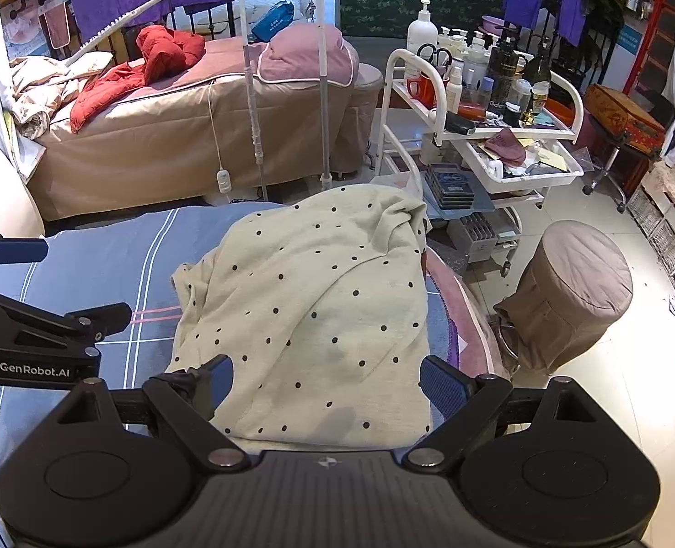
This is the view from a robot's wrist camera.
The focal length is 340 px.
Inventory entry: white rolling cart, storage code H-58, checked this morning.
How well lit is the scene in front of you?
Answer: Brightly lit indoors
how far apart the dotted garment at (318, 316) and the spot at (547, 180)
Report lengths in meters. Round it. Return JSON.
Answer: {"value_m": 0.71}
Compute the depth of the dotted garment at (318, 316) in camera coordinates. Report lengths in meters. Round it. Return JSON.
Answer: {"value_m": 0.22}
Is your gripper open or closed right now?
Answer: Your gripper is open, with its two jaws spread apart.
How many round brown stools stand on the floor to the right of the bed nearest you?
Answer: One
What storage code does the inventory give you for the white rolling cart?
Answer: The white rolling cart has storage code H-58.
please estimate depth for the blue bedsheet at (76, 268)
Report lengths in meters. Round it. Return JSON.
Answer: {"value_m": 0.44}
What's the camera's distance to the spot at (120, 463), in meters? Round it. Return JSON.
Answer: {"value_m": 0.05}
